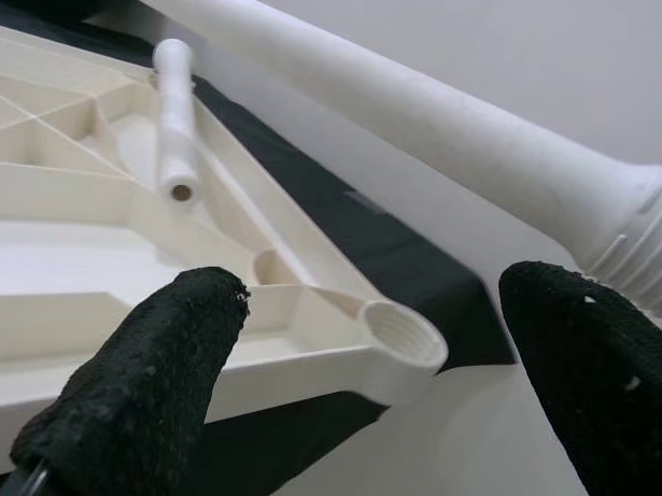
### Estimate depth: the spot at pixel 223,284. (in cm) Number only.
9.3

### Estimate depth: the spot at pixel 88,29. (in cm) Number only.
75.2

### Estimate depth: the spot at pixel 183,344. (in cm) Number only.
7.2

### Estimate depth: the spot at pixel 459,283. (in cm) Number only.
46.1

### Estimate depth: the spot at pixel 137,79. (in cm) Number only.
48.3

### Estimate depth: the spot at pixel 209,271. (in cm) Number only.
9.6

